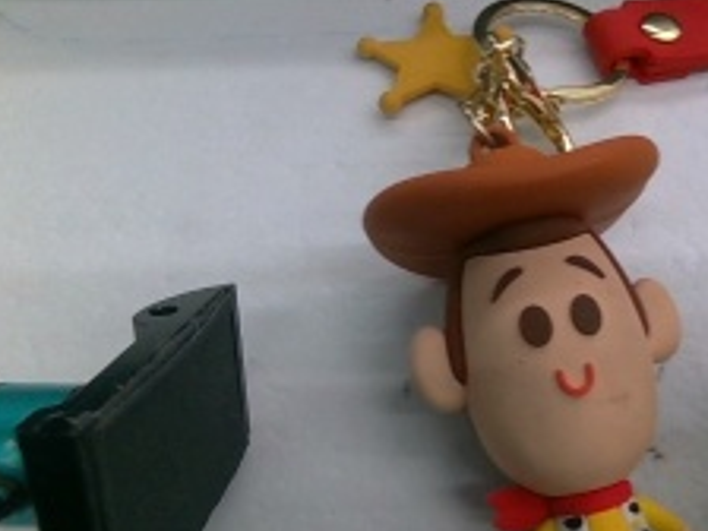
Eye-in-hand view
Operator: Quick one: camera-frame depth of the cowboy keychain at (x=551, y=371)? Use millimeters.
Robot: 78 mm
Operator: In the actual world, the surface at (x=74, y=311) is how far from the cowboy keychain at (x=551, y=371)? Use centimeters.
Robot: 7.7 cm
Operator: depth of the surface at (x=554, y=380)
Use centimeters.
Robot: 7.7 cm
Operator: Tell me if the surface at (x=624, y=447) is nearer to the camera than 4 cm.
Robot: no
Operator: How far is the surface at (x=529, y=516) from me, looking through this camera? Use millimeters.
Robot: 81 mm
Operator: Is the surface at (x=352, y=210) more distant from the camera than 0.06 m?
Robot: yes
